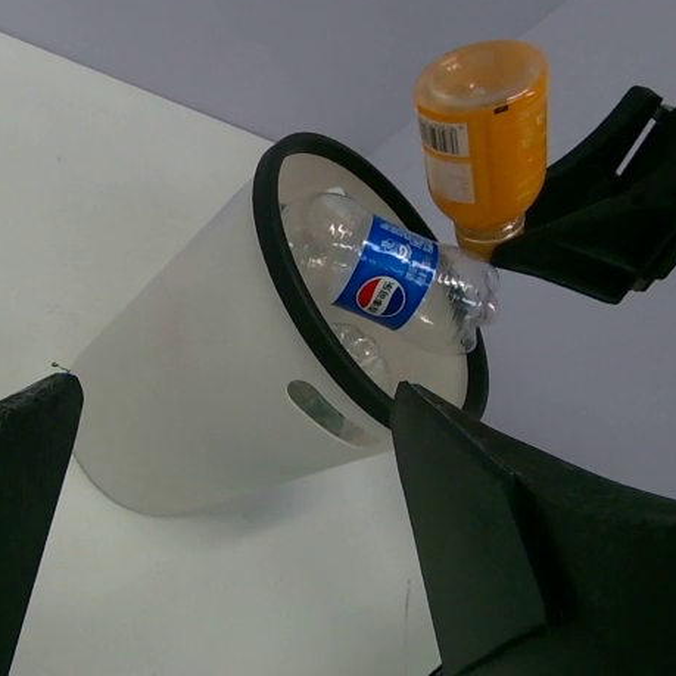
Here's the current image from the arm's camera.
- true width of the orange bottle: 6.1cm
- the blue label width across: 4.0cm
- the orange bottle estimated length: 11.7cm
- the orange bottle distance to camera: 27.8cm
